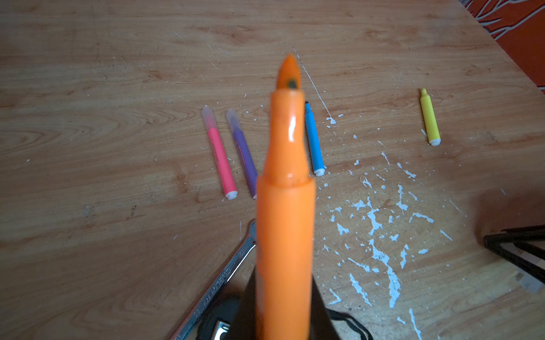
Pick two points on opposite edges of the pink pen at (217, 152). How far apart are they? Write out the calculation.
Real size: about 13.6 cm
Endpoints: (204, 107), (232, 198)
Apparent size = sqrt((232 - 204)^2 + (198 - 107)^2) = 95 px
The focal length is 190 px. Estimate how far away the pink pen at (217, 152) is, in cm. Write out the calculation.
Depth = focal length * real size / apparent size = 190 * 13.6 / 95 = 27.2 cm
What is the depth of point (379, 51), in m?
0.41
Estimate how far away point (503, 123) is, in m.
0.38
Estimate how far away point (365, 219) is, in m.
0.26
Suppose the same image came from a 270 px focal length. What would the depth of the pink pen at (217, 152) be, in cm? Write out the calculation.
Depth = focal length * real size / apparent size = 270 * 13.6 / 95 = 38.7 cm
